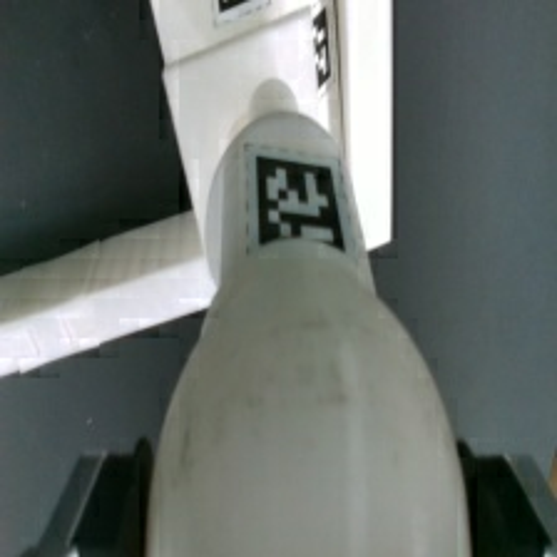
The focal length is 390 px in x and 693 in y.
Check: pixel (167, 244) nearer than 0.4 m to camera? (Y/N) Y
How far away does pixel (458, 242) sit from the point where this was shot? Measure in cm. Its depth is about 26.1 cm.
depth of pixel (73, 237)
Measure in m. Its depth is about 0.239 m.
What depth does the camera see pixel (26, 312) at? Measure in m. About 0.222 m.
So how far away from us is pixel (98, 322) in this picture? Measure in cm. Maybe 22.4 cm.
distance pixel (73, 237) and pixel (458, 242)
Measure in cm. I'd say 24.4 cm.
